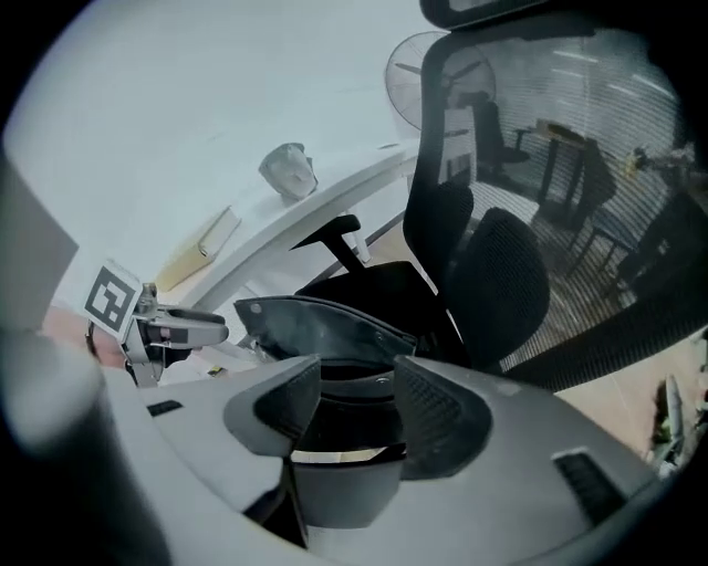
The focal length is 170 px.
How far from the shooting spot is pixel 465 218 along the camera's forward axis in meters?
0.259

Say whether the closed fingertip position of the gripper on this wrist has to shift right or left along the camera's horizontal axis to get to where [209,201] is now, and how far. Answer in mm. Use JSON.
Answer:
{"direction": "left", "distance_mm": 689}

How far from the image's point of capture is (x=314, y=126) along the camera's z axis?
0.712 m

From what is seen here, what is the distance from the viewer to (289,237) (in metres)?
0.304

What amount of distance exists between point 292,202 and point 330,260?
3.279ft

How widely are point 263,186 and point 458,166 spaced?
2.678 ft

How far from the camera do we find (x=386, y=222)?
142.2 centimetres

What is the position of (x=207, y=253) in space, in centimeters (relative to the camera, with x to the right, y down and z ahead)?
(-27.2, -4.7, 24.4)

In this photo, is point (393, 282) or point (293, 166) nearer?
point (293, 166)

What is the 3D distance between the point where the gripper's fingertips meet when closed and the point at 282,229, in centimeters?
26.0

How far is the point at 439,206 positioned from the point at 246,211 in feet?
1.684

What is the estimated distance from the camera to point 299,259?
1.142m

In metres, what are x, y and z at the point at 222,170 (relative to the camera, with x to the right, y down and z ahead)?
(-0.621, -0.505, 0.572)

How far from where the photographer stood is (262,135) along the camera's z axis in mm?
597

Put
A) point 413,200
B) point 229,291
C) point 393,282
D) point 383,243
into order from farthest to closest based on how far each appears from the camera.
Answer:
1. point 383,243
2. point 393,282
3. point 413,200
4. point 229,291

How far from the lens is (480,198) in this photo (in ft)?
0.723

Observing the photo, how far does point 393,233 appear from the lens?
4.591 feet

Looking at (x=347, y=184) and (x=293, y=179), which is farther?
(x=347, y=184)

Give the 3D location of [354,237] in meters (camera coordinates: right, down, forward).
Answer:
(-0.014, -0.308, 1.202)

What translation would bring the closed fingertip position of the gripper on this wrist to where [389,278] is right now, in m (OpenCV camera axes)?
(0.123, -0.057, 0.466)

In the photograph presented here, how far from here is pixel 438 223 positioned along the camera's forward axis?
0.319m

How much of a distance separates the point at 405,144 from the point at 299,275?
3.420 ft

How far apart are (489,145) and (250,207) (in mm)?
591

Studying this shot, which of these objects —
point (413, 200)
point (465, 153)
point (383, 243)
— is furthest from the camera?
point (383, 243)

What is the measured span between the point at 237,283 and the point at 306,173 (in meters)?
0.244

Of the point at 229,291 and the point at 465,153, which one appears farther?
the point at 229,291
